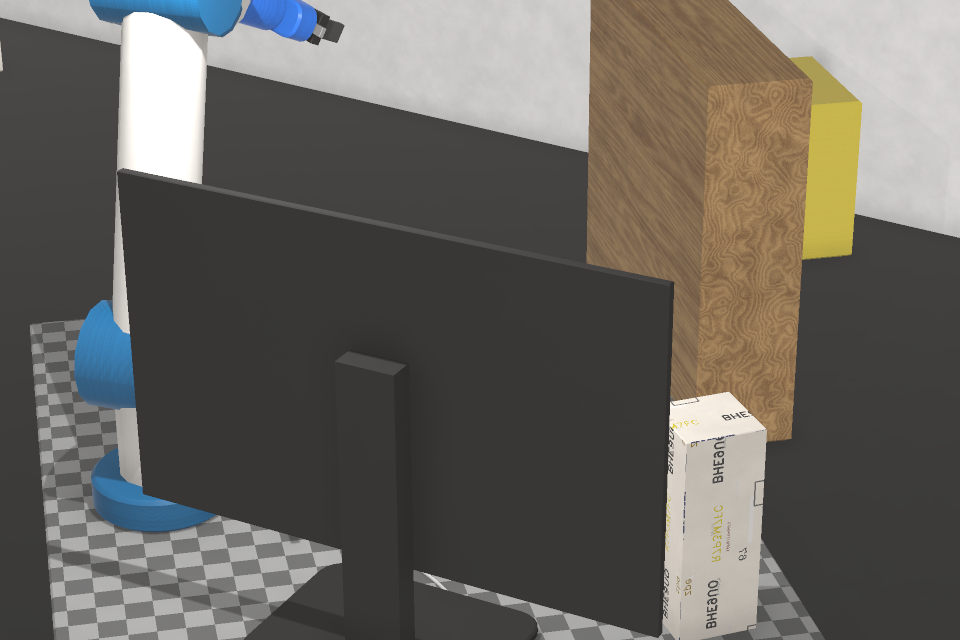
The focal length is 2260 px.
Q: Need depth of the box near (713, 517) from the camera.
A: 1.91 m
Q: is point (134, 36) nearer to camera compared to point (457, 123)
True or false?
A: True
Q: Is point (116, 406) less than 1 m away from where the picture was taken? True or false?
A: False
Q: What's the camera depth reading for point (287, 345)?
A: 1.88 m
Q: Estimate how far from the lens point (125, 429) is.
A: 2.12 m
